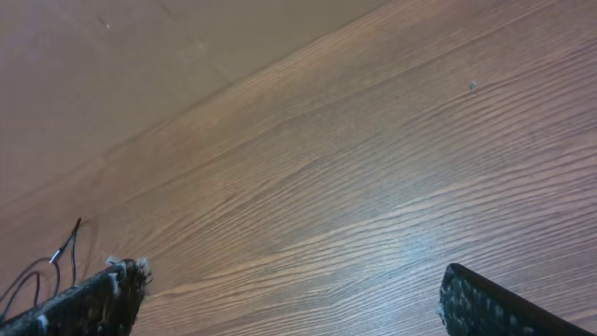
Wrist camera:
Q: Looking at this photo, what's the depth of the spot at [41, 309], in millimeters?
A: I'd estimate 62 mm.
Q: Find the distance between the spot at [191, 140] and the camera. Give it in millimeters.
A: Estimated at 632 mm.
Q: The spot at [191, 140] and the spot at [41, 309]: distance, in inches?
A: 24 in or so.
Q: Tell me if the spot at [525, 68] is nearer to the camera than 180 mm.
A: no
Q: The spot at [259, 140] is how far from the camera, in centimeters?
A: Looks like 56 cm.
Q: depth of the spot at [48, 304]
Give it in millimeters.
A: It's roughly 64 mm from the lens.
